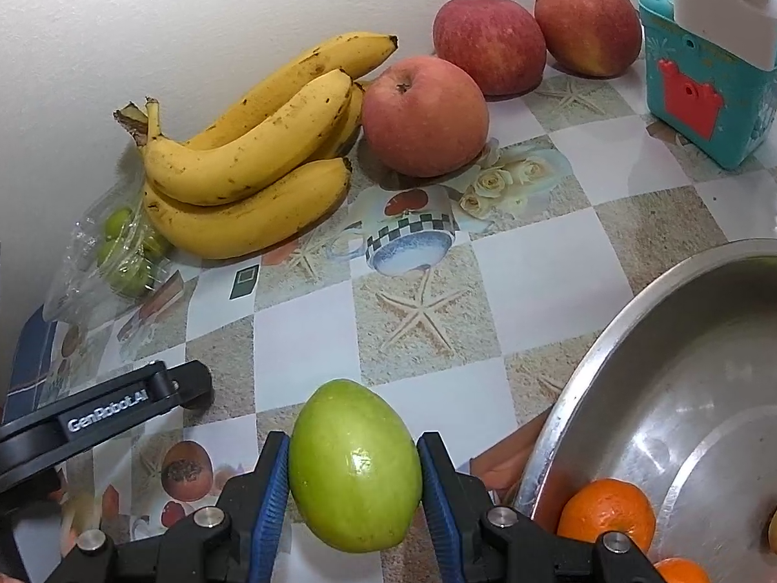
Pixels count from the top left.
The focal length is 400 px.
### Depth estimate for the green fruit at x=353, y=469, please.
95 millimetres.

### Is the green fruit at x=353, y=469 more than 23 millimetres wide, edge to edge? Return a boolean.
True

